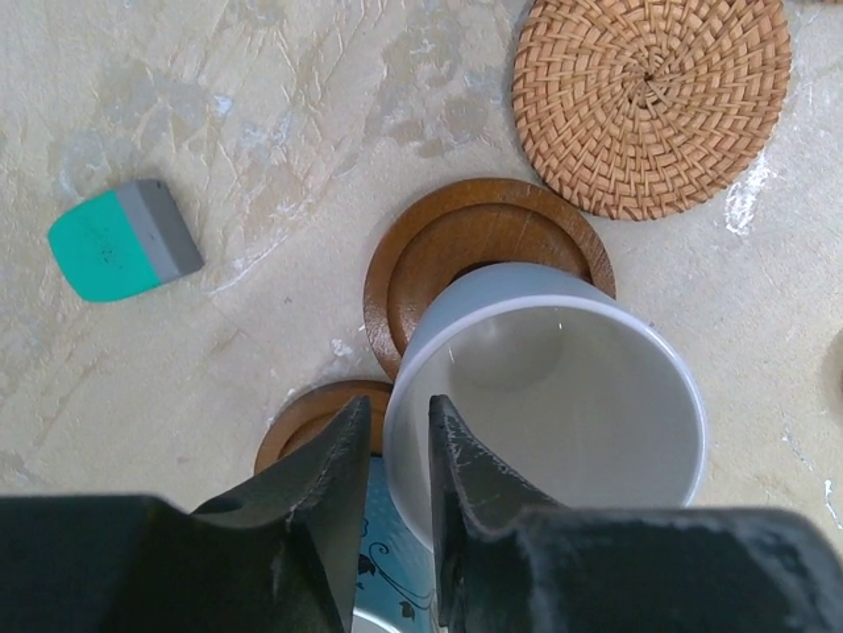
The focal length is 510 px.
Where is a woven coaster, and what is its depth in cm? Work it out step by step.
Location: (648, 99)
Endpoints: (515, 110), (780, 110)
Apparent size = 780 - 515 = 265 px
Real size ≈ 10.4 cm
Distance = focal length · real size / apparent size = 510 · 10.4 / 265 = 20.0 cm
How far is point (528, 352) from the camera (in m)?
0.214
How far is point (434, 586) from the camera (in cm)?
17.6
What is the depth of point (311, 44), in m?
0.207
